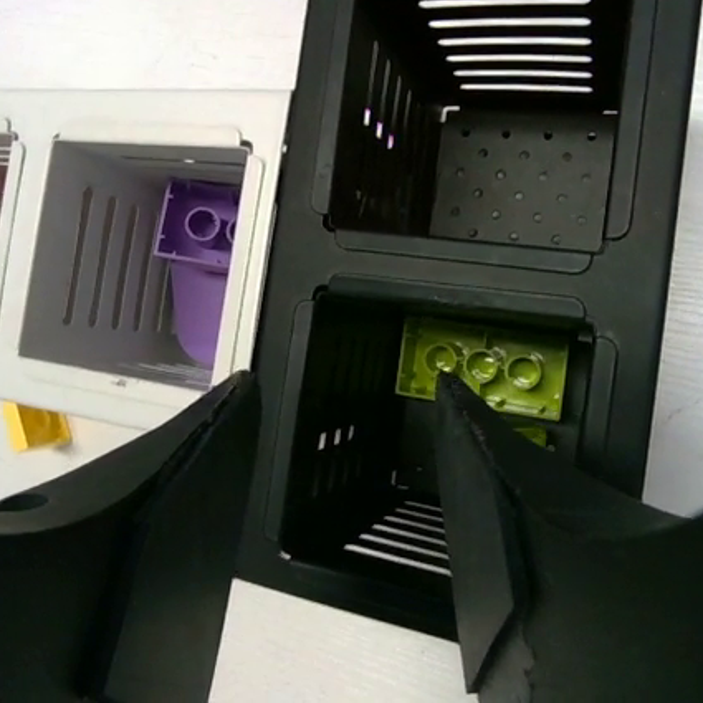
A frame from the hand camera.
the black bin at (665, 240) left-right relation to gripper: right
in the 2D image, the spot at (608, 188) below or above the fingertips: above
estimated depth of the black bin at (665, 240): 15 cm
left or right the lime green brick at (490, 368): right
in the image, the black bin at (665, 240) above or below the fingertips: above
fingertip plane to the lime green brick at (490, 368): 6 cm
